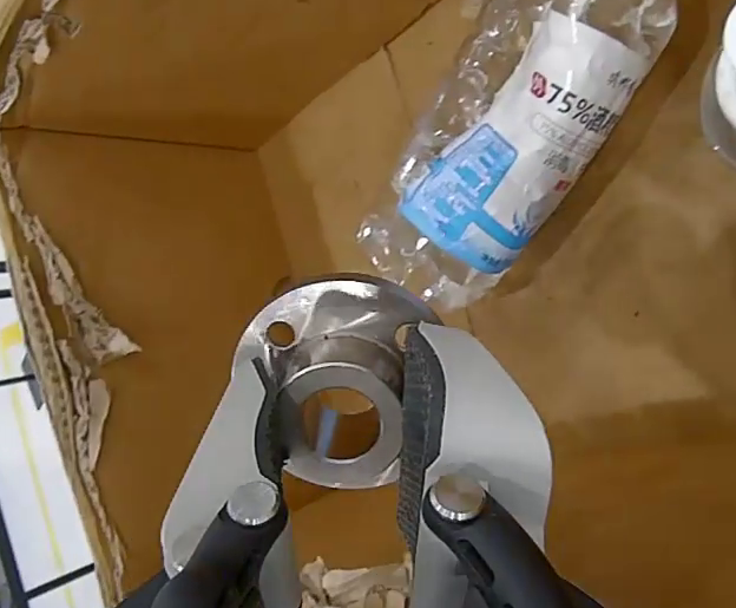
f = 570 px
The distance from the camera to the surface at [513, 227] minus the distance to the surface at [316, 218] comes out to -12.1 cm.
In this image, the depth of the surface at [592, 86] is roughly 19.1 cm.
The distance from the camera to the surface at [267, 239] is 35.4 cm.
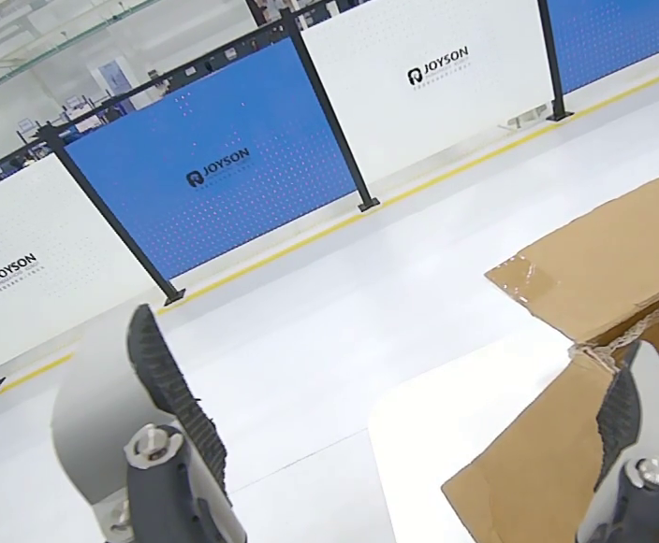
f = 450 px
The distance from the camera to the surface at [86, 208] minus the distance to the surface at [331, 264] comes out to 39.2 cm.
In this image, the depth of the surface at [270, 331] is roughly 218.3 cm.
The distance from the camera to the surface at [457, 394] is 49.5 cm.
